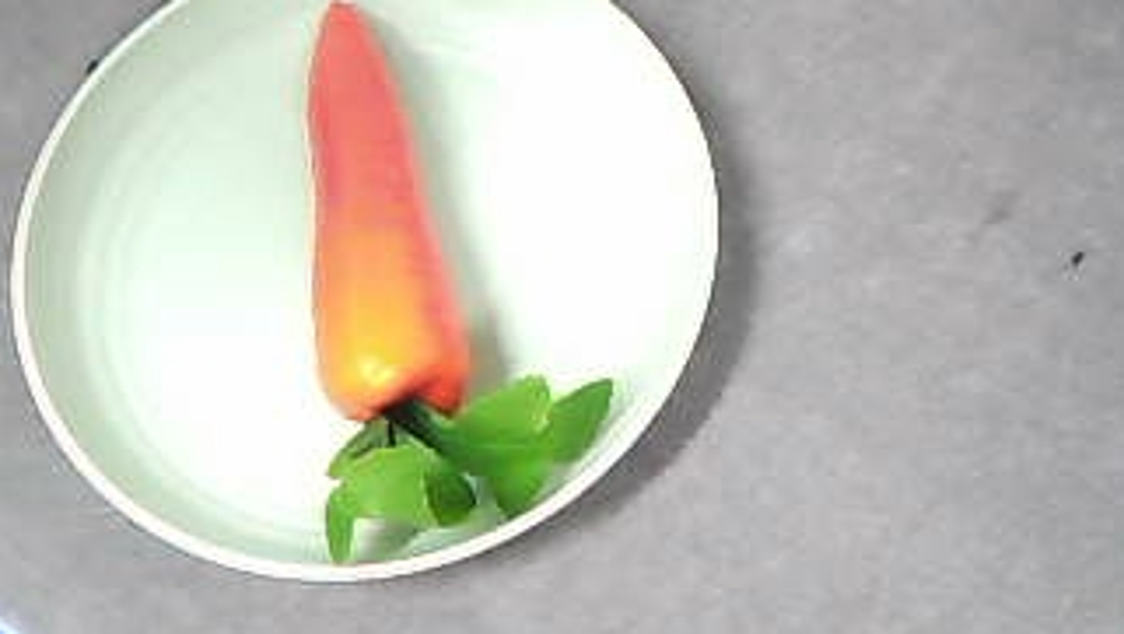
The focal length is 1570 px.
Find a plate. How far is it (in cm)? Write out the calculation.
Position in the image: (166, 341)
Opposite edges: (14, 326), (711, 186)
Apparent size = sqrt((711 - 14)^2 + (326 - 186)^2) = 711 px
Actual size: about 19.9 cm
Depth = focal length * actual size / apparent size = 1570 * 19.9 / 711 = 43.9 cm
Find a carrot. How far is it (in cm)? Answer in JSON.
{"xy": [390, 324], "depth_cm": 41.2}
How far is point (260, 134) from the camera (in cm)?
48.1
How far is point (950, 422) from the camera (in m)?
0.43
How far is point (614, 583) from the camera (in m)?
0.43
